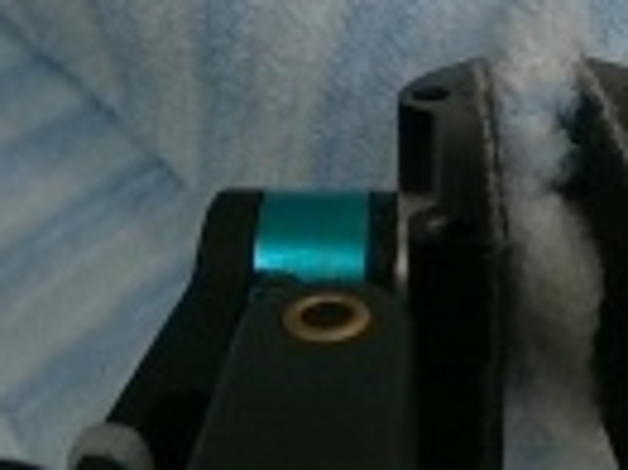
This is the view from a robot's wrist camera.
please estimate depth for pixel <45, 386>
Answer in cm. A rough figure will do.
14

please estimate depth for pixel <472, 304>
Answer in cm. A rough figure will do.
8

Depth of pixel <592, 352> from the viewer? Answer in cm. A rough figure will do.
9

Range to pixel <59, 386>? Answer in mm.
143

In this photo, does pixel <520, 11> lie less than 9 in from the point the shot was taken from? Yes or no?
yes

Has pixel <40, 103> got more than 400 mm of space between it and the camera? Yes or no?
no

